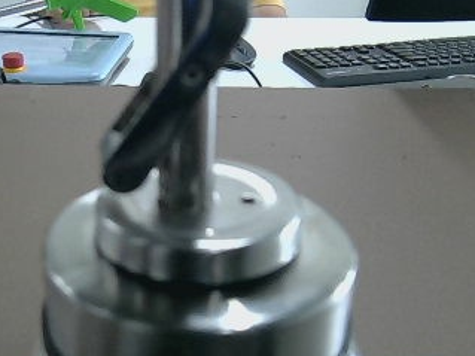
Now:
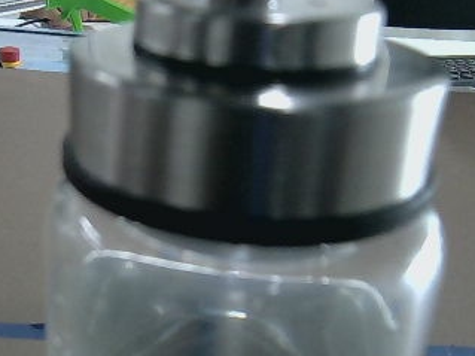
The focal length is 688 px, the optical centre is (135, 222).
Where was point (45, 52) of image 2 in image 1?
[48, 55]
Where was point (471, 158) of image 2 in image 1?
[464, 162]
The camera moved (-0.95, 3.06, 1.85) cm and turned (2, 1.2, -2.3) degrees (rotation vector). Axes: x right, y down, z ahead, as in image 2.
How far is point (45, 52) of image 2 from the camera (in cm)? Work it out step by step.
In image 1: (48, 55)
Lens distortion: small
With the camera's turn undone = (48, 55) rotated by (-2, -1.2, 2.3) degrees = (40, 76)
Shift in y = 76 - 52 = 24 px
Pixels from centre = 76 - 222 = -146 px
Depth = (focal length × move down - pixels from centre × move ahead) / shift = (688 × 3.06 - (-146) × 1.85) / 24 = (2105.28 - (-270.1)) / 24 = 2375.38 / 24 = 99.0 cm
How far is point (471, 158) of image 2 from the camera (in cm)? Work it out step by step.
In image 1: (464, 162)
Lens distortion: small
With the camera's turn undone = (464, 162) rotated by (-2, -1.2, 2.3) degrees = (447, 199)
Shift in y = 199 - 158 = 41 px
Pixels from centre = 199 - 222 = -23 px
Depth = (focal length × move down - pixels from centre × move ahead) / shift = (688 × 3.06 - (-23) × 1.85) / 41 = (2105.28 - (-42.55)) / 41 = 2147.83 / 41 = 52.4 cm
